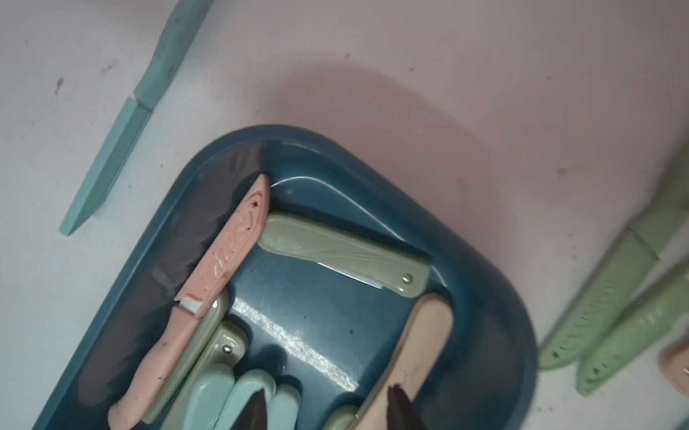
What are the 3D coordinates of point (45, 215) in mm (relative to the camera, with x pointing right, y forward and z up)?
(-202, 219, -1)

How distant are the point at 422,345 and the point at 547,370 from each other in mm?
82

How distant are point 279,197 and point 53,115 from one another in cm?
15.9

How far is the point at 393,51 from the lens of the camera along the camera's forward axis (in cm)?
19.4

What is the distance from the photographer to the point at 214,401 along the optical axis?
0.197 m

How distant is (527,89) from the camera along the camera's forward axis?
190 mm

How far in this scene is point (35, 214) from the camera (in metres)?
0.219

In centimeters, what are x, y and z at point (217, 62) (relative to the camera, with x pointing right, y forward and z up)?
(-7.7, 20.1, 8.6)

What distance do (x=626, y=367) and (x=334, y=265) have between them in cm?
17.8

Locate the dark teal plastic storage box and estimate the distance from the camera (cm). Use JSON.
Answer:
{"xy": [314, 317], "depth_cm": 20.5}

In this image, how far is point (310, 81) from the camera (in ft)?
0.650

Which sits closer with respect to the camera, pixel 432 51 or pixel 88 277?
pixel 432 51

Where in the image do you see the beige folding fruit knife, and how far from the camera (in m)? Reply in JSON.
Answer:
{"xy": [417, 348], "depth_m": 0.186}

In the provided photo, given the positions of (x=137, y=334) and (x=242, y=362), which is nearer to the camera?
(x=137, y=334)

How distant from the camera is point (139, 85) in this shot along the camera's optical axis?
0.203 m

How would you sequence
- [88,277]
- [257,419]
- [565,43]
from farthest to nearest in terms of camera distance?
[88,277]
[565,43]
[257,419]

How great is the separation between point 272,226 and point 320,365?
0.086m

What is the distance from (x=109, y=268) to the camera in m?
0.218

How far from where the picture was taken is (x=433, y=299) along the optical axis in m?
0.186
